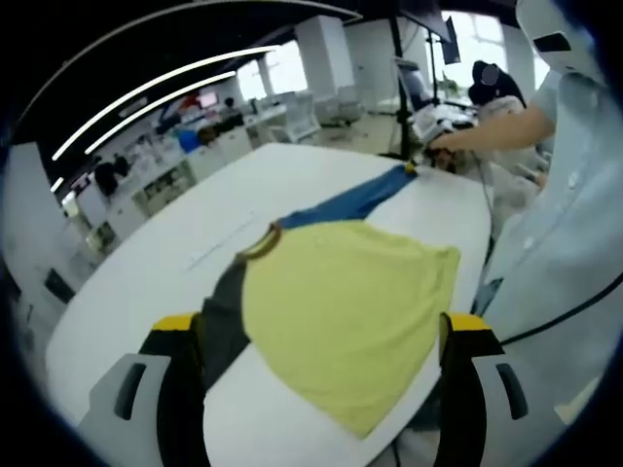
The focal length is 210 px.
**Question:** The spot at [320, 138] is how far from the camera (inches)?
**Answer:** 132.3 in.

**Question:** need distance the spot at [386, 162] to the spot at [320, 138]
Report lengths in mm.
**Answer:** 2983 mm.

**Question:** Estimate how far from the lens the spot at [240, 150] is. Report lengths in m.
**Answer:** 2.247 m.

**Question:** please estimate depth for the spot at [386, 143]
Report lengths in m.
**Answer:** 2.718 m.

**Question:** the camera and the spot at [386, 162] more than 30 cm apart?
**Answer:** Yes.

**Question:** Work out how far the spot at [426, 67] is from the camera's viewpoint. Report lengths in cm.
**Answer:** 277.8 cm.

